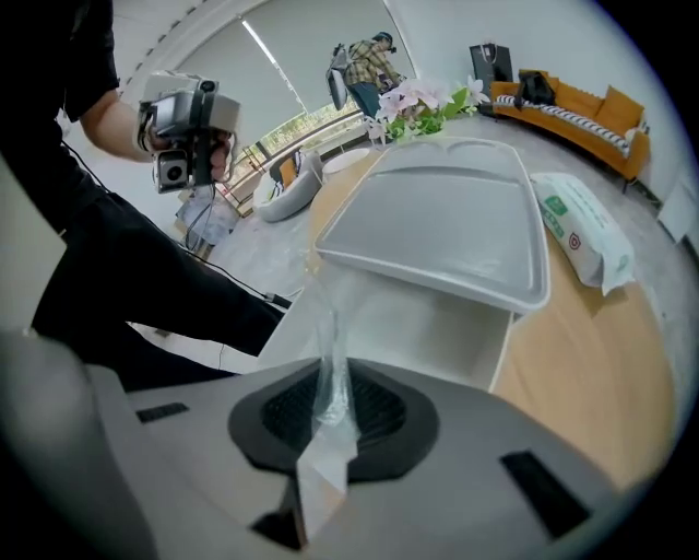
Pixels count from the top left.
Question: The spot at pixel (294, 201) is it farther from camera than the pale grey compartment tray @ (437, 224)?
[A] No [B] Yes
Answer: B

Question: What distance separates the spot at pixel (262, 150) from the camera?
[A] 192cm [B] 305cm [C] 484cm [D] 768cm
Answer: A

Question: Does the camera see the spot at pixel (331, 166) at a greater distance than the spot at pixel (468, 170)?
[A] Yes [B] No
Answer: A

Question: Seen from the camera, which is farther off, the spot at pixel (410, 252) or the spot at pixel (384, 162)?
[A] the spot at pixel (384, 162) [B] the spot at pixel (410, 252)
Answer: A

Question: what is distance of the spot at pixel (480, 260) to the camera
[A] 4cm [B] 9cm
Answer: B

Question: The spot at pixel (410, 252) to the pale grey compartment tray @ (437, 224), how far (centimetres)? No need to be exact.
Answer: 4cm

